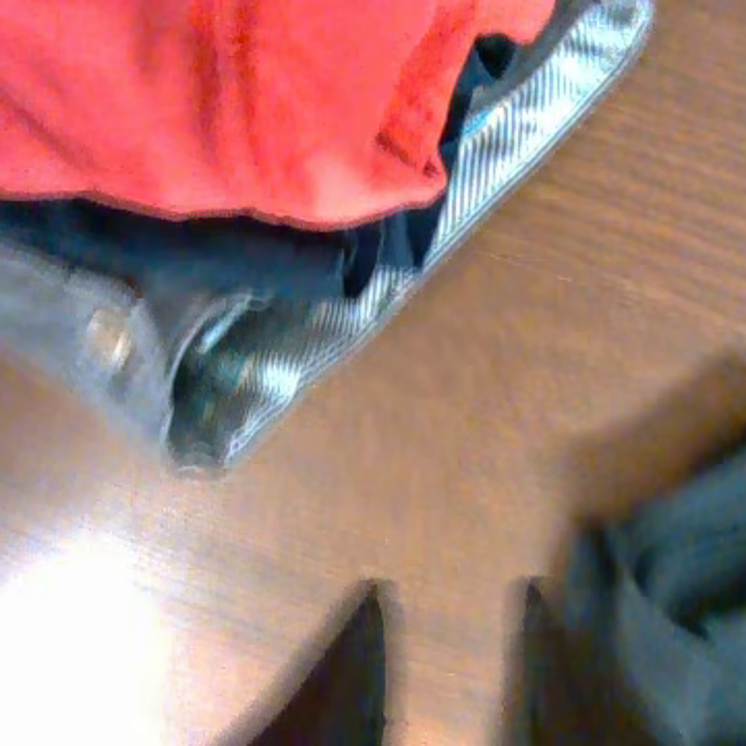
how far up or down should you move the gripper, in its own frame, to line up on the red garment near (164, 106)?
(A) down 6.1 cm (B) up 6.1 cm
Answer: (B) up 6.1 cm
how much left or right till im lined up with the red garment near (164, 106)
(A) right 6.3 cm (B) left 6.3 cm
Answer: (B) left 6.3 cm
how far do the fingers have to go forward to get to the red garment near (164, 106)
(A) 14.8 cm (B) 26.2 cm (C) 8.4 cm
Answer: (C) 8.4 cm
